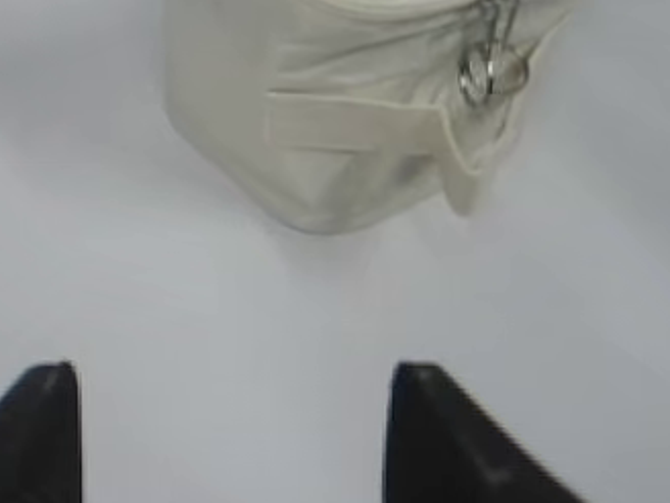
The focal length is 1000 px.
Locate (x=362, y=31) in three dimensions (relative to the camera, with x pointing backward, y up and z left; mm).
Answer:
(-394, 86, -11)

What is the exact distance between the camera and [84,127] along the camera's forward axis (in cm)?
52.5

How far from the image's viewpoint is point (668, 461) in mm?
441

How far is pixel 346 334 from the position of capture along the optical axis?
45.8 cm

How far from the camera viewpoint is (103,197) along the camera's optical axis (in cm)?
49.3

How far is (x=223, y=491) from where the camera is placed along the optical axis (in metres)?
0.399

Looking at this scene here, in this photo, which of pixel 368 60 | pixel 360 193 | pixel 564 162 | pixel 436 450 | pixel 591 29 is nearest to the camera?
pixel 436 450

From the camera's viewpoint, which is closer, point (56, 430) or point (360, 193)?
point (56, 430)

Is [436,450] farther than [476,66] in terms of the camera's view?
No

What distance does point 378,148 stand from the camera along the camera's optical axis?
1.462 feet

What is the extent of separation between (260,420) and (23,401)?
0.323 m

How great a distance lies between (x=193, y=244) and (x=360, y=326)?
0.089 m

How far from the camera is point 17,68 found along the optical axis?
21.71 inches

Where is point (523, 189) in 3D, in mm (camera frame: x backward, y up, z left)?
(-537, 33, -97)

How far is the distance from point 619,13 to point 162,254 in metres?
0.356

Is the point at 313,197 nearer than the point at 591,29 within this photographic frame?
Yes

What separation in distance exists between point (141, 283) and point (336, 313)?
0.296 feet

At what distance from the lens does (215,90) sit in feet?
1.571

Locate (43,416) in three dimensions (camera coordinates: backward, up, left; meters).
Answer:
(-0.100, -0.016, 0.029)

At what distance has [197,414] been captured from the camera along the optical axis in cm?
41.9

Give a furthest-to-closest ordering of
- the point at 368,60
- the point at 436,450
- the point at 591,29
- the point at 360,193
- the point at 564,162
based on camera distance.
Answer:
the point at 591,29 → the point at 564,162 → the point at 360,193 → the point at 368,60 → the point at 436,450

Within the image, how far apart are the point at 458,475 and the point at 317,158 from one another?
0.369 metres

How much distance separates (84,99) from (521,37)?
23.9 centimetres
